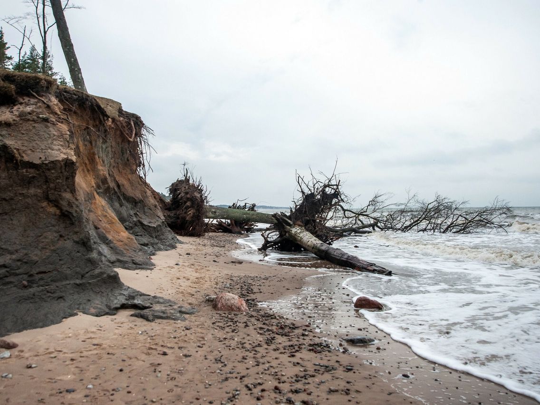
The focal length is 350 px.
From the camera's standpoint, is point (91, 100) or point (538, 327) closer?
point (538, 327)

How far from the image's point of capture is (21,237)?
123 inches

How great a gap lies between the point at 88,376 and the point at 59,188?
6.00ft

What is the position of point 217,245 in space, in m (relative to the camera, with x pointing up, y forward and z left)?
(-1.28, 10.63, 1.55)

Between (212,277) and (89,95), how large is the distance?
151 inches

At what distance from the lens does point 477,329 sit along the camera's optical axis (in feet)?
11.6

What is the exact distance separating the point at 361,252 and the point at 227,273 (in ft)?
16.8

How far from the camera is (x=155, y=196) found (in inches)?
430

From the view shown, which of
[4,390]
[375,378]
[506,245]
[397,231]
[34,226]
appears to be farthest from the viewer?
[397,231]

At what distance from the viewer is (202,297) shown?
4.34 m

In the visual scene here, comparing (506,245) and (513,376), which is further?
(506,245)

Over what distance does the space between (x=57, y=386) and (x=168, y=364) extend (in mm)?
660

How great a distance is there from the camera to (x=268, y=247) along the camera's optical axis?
35.1 ft

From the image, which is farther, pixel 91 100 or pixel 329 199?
pixel 329 199

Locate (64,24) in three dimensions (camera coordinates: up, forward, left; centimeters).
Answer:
(483, 974, 555)

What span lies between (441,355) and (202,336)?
2042mm

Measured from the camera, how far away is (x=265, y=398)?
7.01 feet

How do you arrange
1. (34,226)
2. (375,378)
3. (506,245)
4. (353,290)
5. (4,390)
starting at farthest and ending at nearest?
1. (506,245)
2. (353,290)
3. (34,226)
4. (375,378)
5. (4,390)

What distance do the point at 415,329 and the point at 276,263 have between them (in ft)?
15.5

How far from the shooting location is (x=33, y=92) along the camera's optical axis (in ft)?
11.8

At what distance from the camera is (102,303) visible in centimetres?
338

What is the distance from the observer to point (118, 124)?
7.22 metres

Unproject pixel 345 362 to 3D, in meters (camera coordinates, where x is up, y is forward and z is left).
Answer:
(-1.26, 2.75, -0.60)
